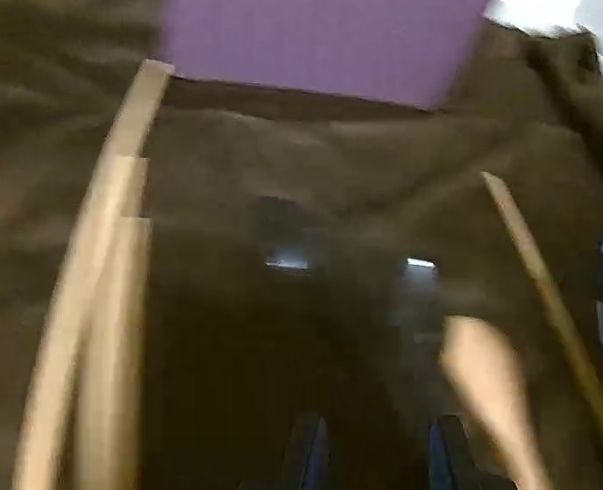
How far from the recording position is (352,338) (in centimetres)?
20.4

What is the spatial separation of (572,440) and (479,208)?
13.1cm

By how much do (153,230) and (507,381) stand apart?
156 millimetres

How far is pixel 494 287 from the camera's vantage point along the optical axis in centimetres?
23.8

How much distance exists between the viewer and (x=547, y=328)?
0.228 meters

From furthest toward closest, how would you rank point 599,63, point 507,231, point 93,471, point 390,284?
point 599,63
point 507,231
point 390,284
point 93,471

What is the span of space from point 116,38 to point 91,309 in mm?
190

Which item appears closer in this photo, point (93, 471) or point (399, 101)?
point (93, 471)

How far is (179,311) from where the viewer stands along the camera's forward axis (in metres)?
0.195

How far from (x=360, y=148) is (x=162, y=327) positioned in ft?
0.473

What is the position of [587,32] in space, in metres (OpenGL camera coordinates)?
(0.209, 0.166, -0.343)

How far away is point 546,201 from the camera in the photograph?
0.958 feet

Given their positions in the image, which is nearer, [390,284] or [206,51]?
[390,284]

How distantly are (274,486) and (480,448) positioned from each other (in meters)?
0.120

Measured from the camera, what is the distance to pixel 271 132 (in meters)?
0.270

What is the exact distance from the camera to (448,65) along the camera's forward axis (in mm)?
303

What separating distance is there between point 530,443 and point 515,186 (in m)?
0.159

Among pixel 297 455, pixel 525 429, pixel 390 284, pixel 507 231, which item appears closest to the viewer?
pixel 297 455

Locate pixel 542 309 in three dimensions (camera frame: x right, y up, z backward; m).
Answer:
(0.113, -0.030, -0.235)

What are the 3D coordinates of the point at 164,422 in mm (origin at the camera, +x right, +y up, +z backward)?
(-46, -57, -166)

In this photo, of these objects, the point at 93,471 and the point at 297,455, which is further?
the point at 93,471

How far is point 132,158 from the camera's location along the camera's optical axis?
9.29 inches

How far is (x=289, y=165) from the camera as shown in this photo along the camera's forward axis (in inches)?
10.15
